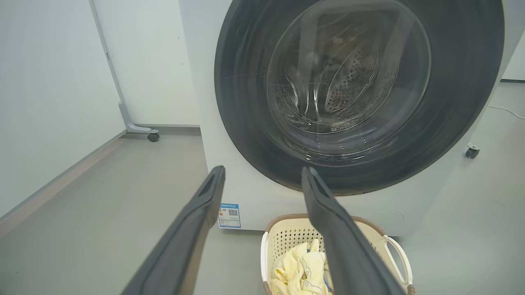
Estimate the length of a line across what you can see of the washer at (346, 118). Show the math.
Actual size ≈ 51.4 cm
Edge pixels: (200, 118), (477, 118)
Apparent size = 477 − 200 = 277 px
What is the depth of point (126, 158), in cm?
100.7
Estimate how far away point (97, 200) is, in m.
0.757
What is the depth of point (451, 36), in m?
0.298
